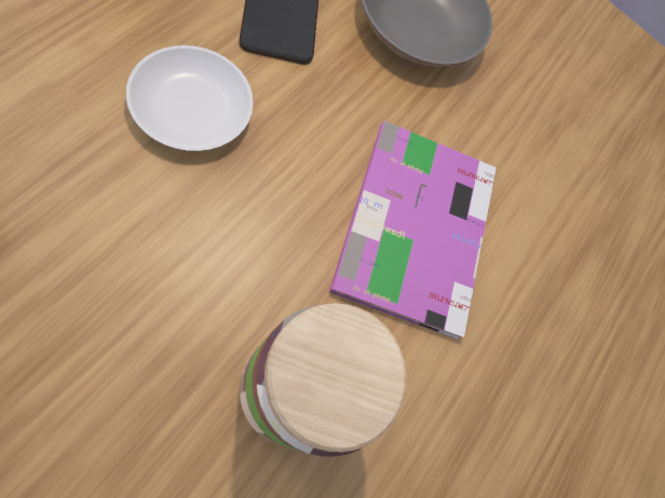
<question>Roughly how far is the book at (x=416, y=232) from the bowl at (x=189, y=97) in the actual scene? Give it in cm.</question>
<answer>22.7 cm.</answer>
<question>is the jar at (x=325, y=381) further away than 13 cm from cam
Answer yes or no.</question>
<answer>Yes.</answer>
<question>Farther one, point (x=207, y=65) or point (x=475, y=49)?</question>
<answer>Point (x=475, y=49).</answer>
